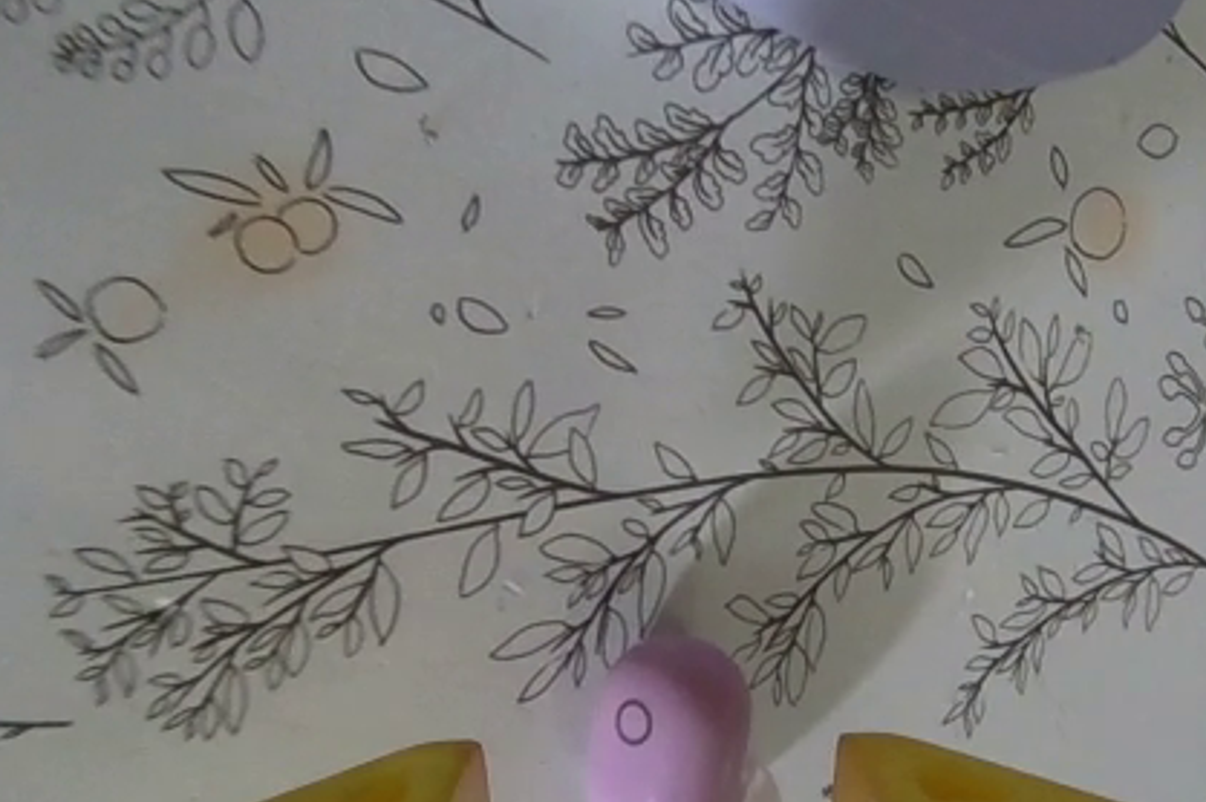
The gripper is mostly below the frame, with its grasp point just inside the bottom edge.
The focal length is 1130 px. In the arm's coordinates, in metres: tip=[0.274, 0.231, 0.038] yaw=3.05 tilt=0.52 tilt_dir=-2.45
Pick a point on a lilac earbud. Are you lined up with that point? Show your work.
Lilac earbud: at (679, 789)
Spot straight below the gripper: (582, 707)
Gap right in the picture: about 0.007 m
Gap up in the picture: about -0.006 m
Picture right, in the arm's axes = (cos(yaw), sin(yaw)) = (cos(3.05), sin(3.05)) = (-0.996, 0.091)
Picture up, in the arm's axes = (-sin(yaw), cos(yaw)) = (-0.091, -0.996)
Move = gap right * picture right + gap up * picture up = 0.007 * (-0.996, 0.091) + (-0.006) * (-0.091, -0.996) = (-0.006, 0.007) m
Target = tip + move = (0.274, 0.231) + (-0.006, 0.007) = (0.268, 0.238) m
Distance to move = sqrt((-0.006)^2 + 0.007^2) = 0.009 m
Lined up (within 0.02 m)? 0.009 < 0.02, so yes
